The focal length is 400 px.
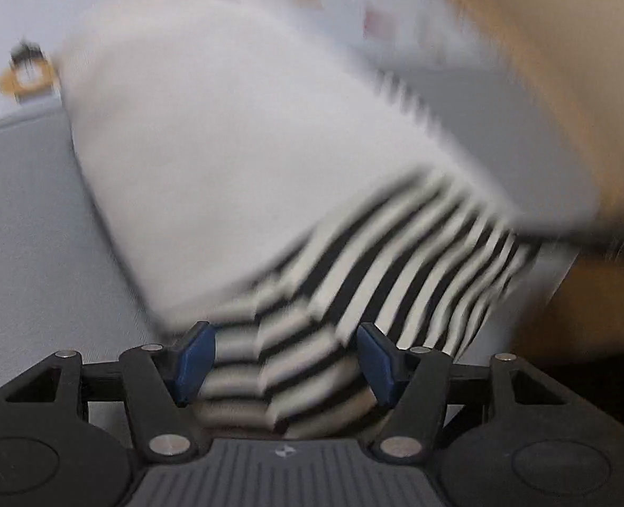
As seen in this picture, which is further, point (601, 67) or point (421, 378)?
point (601, 67)

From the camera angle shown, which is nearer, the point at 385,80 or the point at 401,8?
the point at 385,80

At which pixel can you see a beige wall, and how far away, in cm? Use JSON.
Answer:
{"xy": [563, 14], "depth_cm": 84.9}

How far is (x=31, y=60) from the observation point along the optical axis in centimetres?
23.8

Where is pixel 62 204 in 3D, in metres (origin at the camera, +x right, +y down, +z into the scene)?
(-0.149, -0.028, 0.201)

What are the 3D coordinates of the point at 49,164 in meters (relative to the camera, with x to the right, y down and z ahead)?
(-0.166, -0.056, 0.206)

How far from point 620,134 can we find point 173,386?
1.29 meters

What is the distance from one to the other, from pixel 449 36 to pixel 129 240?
2.173ft

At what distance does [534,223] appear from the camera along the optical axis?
17.66 inches

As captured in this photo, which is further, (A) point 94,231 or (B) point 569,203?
(B) point 569,203

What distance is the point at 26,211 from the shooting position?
18.8cm

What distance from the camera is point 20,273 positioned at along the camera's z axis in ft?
0.57

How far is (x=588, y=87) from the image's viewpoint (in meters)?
0.89

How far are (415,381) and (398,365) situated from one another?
1.8 centimetres

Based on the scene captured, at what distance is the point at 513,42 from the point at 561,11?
0.39 m

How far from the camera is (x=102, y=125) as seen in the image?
182 millimetres

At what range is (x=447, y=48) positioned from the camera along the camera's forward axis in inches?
22.21

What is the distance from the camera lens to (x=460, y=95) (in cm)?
49.8
